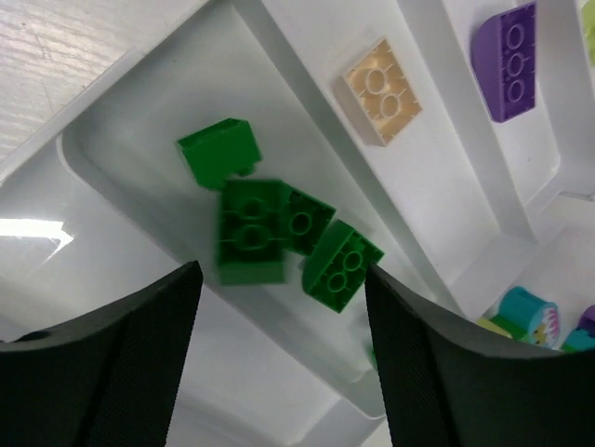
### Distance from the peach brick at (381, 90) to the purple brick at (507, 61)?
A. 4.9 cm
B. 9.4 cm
B

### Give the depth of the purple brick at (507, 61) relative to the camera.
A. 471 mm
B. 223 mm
B

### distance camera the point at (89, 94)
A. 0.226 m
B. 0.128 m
B

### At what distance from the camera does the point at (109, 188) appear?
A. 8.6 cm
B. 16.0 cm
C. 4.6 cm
B

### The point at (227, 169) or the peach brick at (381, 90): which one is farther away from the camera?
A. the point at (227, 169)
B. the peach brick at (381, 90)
B

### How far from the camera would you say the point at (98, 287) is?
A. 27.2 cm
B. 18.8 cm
B

